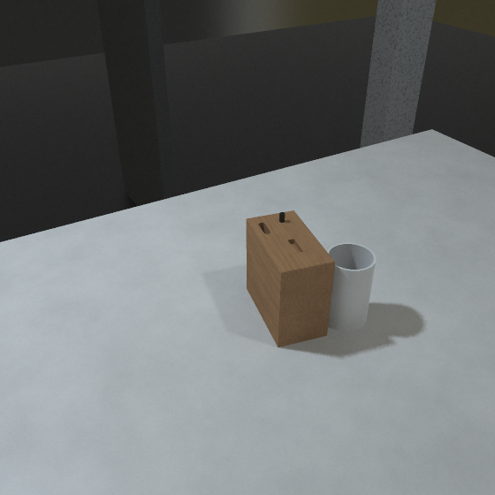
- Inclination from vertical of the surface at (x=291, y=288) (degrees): 0°
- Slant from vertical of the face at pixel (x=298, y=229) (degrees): 90°
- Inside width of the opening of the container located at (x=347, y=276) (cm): 4 cm
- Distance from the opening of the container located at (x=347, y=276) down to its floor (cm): 6 cm
